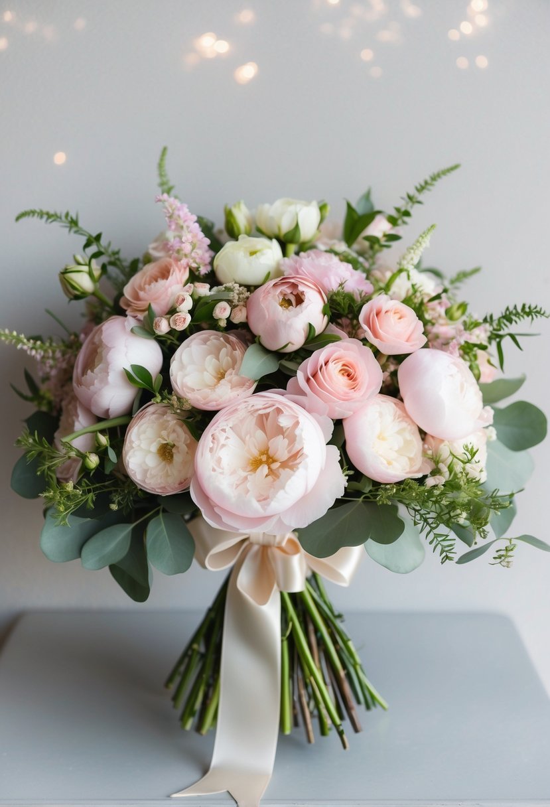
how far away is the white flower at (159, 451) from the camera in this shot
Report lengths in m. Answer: 0.642 metres.
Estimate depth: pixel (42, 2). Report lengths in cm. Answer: 81.8 centimetres.
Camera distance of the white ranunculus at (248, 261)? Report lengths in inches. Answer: 26.5 inches.
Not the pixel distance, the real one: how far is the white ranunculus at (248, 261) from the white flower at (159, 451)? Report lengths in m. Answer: 0.151 metres.
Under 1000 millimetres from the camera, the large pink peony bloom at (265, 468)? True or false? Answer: True.
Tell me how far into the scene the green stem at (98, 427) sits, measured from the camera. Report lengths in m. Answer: 0.656 metres.
